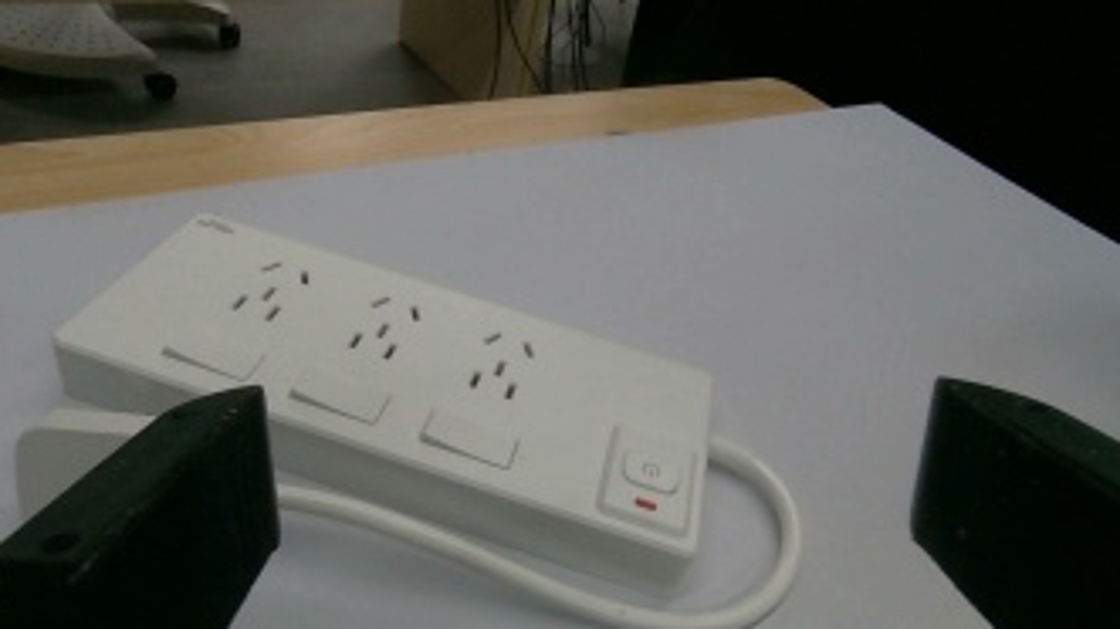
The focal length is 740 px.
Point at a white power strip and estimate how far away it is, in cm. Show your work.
Position in the image: (472, 414)
Edge pixels: (99, 298), (702, 490)
Size in pixels = sqrt((702 - 99)^2 + (490 - 298)^2) = 633 px
Physical size: about 20.9 cm
Depth = focal length * physical size / size in pixels = 740 * 20.9 / 633 = 24.4 cm
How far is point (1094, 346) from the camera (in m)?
0.394
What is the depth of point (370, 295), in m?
0.272
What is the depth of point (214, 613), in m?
0.082
